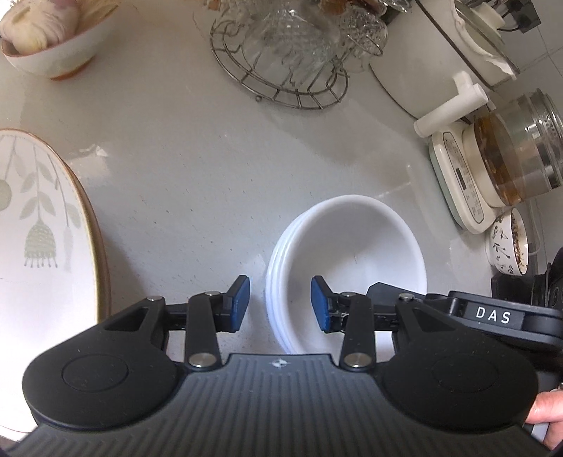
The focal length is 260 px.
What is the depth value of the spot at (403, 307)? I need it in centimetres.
8.9
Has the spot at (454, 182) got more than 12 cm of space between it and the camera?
Yes
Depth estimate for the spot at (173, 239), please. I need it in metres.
0.170
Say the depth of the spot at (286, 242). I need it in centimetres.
13.4
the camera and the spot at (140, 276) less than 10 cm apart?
No
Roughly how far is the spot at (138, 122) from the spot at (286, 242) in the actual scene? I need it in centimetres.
15.1
